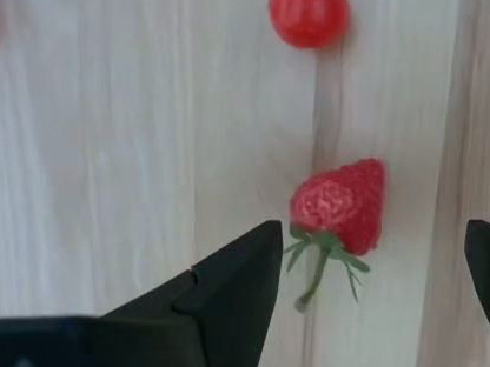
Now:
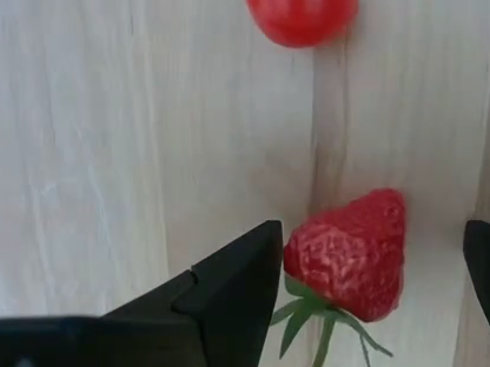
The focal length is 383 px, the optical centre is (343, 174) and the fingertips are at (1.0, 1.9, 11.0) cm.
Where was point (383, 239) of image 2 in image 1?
[365, 190]
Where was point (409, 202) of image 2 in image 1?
[387, 169]
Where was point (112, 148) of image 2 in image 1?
[156, 129]
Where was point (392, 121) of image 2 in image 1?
[375, 107]
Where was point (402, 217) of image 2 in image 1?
[381, 178]
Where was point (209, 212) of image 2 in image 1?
[229, 185]
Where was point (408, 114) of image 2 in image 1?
[387, 102]
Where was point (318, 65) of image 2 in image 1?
[320, 64]
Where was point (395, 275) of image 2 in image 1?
[373, 218]
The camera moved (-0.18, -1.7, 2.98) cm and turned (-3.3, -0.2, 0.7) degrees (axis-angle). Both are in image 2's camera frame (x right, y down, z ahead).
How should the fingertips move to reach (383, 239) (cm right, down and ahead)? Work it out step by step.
In image 1: (365, 190)
Lens distortion: small
Without the rotation = (365, 190) rotated by (3.3, 0.2, -0.7) degrees = (366, 168)
Parallax in y = 168 - 239 = -71 px
Pixels from centre = 168 - 174 = -6 px
Depth = (focal length · move down - pixels from centre · move ahead) / parallax = (383 · (-1.7) - (-6) · 2.98) / (-71) = (-651.1 - (-17.88)) / (-71) = -633.22 / (-71) = 8.9 cm
Right of the camera = (x - centre x) · depth / focal length = (383 - 343) · 8.9 / 383 = 0.9 cm
Down from the camera = (y - centre y) · depth / focal length = (239 - 174) · 8.9 / 383 = 1.5 cm
Offset = (right, down, depth) - fingertips = (0.9, 1.5, 8.9) - (1.0, 1.9, 11.0) = (-0.1, -0.4, -2.1) cm
Between the fingers? maybe
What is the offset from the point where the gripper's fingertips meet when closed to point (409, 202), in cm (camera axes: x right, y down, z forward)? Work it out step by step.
In image 1: (387, 169)
Lens distortion: small
Without the rotation = (387, 169) rotated by (3.3, 0.2, -0.7) degrees = (388, 146)
Parallax in y = 146 - 202 = -56 px
Pixels from centre = 146 - 174 = -28 px
Depth = (focal length · move down - pixels from centre · move ahead) / parallax = (383 · (-1.7) - (-28) · 2.98) / (-56) = (-651.1 - (-83.44)) / (-56) = -567.66 / (-56) = 10.1 cm
Right of the camera = (x - centre x) · depth / focal length = (409 - 343) · 10.1 / 383 = 1.7 cm
Down from the camera = (y - centre y) · depth / focal length = (202 - 174) · 10.1 / 383 = 0.7 cm
Offset = (right, down, depth) - fingertips = (1.7, 0.7, 10.1) - (1.0, 1.9, 11.0) = (0.7, -1.2, -0.9) cm
Between the fingers? maybe
